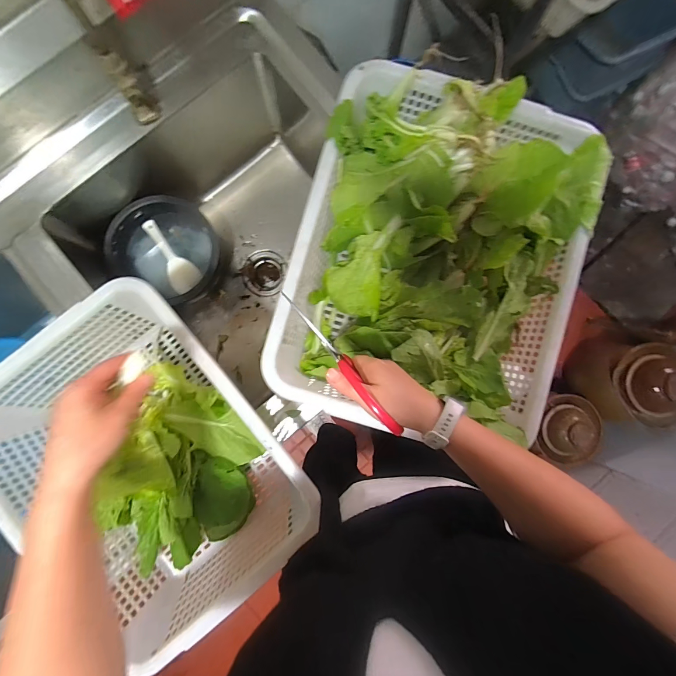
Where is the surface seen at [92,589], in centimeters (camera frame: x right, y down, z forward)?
(-19.6, 20.0, 26.5)

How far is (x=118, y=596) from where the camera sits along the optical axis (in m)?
0.479

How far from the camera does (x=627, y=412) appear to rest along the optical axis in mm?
1186

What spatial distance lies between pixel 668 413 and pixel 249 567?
139.3cm

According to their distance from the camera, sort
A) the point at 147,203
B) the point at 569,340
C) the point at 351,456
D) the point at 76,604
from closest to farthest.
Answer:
the point at 76,604, the point at 147,203, the point at 351,456, the point at 569,340

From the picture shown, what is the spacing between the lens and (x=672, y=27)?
3.339ft

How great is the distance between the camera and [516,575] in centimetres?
22.5

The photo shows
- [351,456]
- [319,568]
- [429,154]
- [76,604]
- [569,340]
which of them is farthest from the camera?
[569,340]

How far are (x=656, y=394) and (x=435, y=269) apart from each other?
1117 millimetres

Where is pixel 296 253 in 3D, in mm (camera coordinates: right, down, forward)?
(-55, -114, 445)

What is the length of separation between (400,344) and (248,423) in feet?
0.771

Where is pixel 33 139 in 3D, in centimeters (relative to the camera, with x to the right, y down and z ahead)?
(-53.0, -34.6, 57.9)

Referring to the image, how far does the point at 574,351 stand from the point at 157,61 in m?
1.592

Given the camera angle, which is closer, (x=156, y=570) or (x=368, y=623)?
(x=368, y=623)

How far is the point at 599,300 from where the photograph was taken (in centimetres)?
166.6

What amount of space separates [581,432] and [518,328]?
0.875 metres

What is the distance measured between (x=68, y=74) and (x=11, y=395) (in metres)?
0.519

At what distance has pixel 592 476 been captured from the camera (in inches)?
47.80

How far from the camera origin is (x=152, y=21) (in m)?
0.578

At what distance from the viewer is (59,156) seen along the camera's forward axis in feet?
1.976

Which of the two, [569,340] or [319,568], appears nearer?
[319,568]

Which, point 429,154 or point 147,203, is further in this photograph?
point 147,203

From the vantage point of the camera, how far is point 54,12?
465 mm
